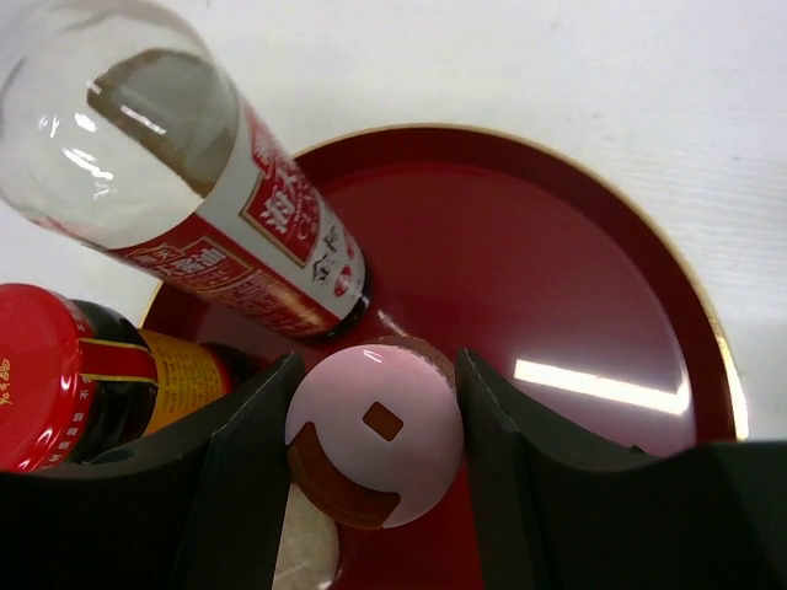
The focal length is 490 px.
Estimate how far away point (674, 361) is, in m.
0.231
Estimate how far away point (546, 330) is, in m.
0.248
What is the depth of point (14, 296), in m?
0.151
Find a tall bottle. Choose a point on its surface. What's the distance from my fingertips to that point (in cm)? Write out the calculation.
Where the fingertips would meet: at (379, 362), depth ≈ 14.9 cm
Tall bottle: at (135, 153), depth ≈ 11.1 cm
Forward = object depth - fingertip depth = 11.1 - 14.9 = -3.8 cm
Right of the fingertips ≈ -5.5 cm
Down from the fingertips ≈ -5.3 cm
Total distance = sqrt(forward^2 + right^2 + down^2) = sqrt((-3.8)^2 + (-5.5)^2 + (-5.3)^2) = 8.5 cm
